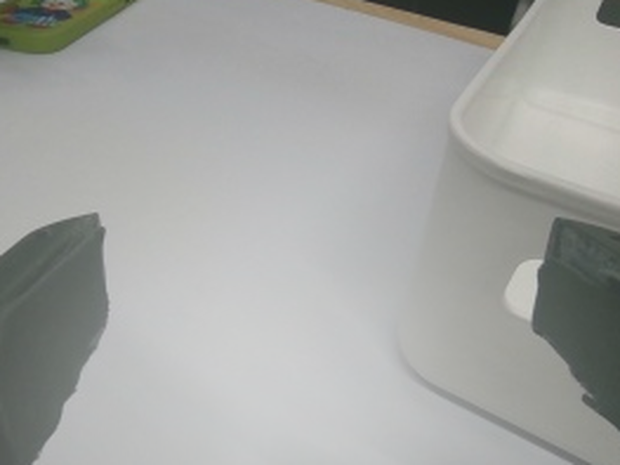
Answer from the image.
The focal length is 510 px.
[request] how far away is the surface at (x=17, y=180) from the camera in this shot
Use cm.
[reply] 24.2 cm
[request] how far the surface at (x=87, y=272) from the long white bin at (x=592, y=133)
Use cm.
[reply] 32.8 cm
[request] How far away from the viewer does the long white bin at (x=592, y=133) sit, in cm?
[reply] 32.4 cm
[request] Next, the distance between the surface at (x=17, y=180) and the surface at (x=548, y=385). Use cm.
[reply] 24.0 cm
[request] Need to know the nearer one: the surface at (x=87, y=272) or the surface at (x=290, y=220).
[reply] the surface at (x=87, y=272)
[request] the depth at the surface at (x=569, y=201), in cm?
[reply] 11.1 cm
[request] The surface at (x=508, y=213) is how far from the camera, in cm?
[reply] 12.0 cm
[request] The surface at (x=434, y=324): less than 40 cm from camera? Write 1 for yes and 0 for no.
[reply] 1
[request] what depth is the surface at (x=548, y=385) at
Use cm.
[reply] 14.9 cm
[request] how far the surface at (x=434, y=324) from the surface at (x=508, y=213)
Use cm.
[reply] 5.0 cm
